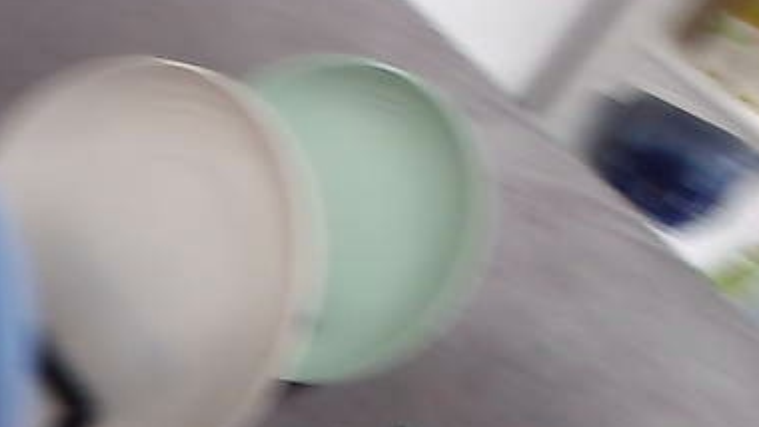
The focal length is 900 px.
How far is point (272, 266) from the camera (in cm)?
43.1
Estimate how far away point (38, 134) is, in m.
0.48
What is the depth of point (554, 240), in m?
0.89
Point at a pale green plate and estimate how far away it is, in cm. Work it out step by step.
Pixel: (390, 154)
Edges: (359, 58), (396, 360)
Span in pixels = sqrt((396 - 359)^2 + (360 - 58)^2) = 304 px
Physical span: about 20.0 cm
Distance = focal length * physical span / span in pixels = 900 * 20.0 / 304 = 59.2 cm
